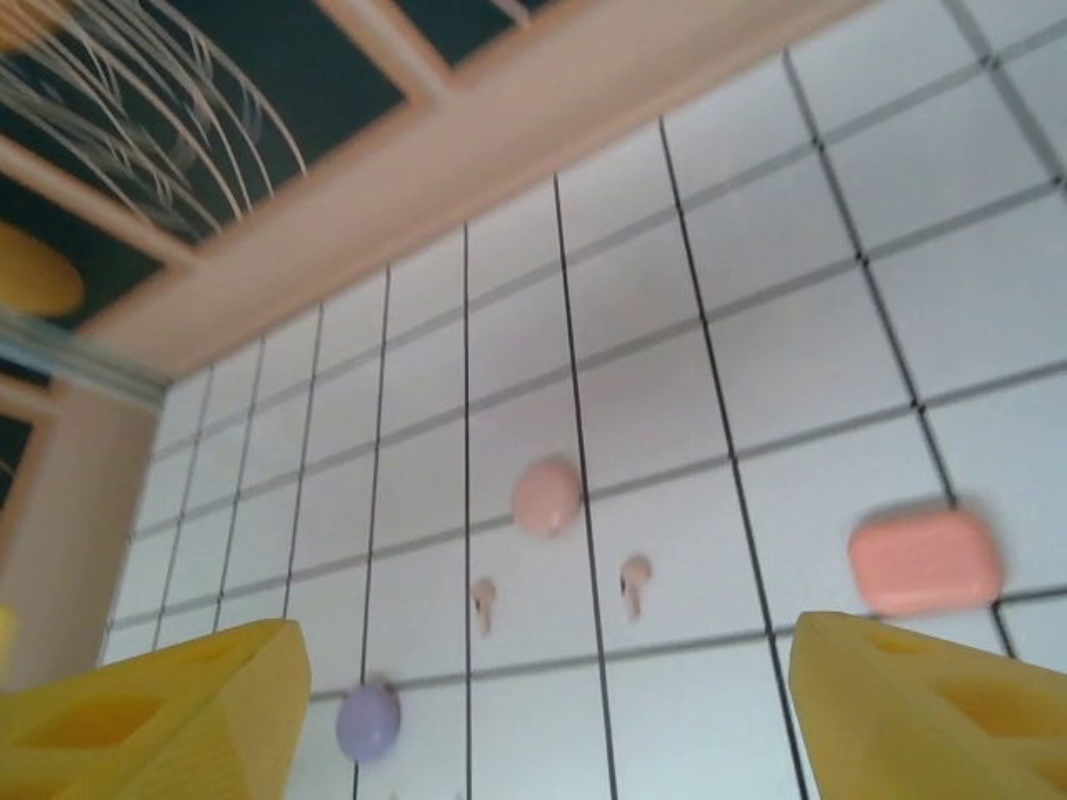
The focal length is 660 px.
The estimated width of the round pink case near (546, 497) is 4.8cm.
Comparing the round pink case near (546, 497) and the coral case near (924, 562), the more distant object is the round pink case.
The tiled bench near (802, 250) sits 41.4cm from the camera.
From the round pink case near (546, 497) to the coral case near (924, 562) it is 22.0cm.
